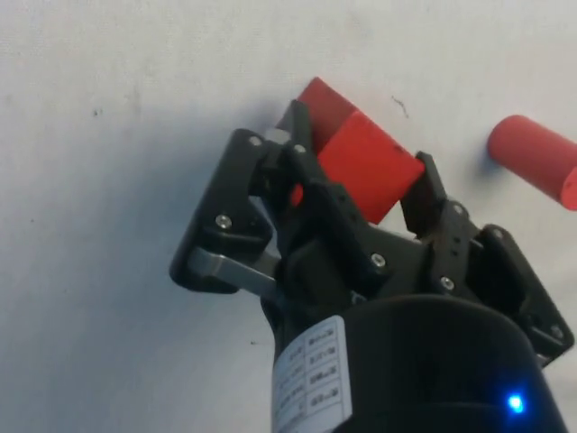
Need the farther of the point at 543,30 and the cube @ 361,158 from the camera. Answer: The point at 543,30 is more distant.
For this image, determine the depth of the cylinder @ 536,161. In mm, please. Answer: The camera is 273 millimeters from the cylinder @ 536,161.
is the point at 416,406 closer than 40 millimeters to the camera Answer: No.
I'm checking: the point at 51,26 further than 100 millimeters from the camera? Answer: Yes.
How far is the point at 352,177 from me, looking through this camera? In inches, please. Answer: About 8.6 inches from the camera.
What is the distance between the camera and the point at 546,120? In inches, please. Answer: Roughly 12.3 inches.
